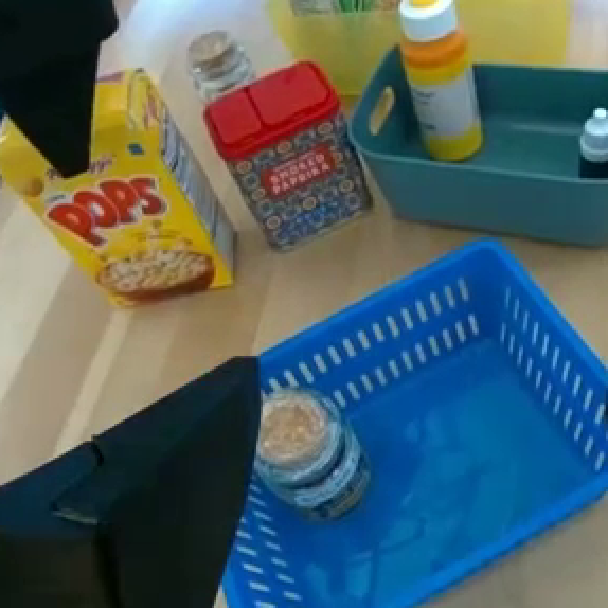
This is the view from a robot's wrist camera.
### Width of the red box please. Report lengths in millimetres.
60 millimeters.

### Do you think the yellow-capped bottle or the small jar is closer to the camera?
The yellow-capped bottle.

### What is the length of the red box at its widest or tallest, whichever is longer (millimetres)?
91 millimeters.

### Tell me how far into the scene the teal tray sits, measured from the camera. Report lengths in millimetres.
387 millimeters.

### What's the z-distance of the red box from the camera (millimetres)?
344 millimeters.

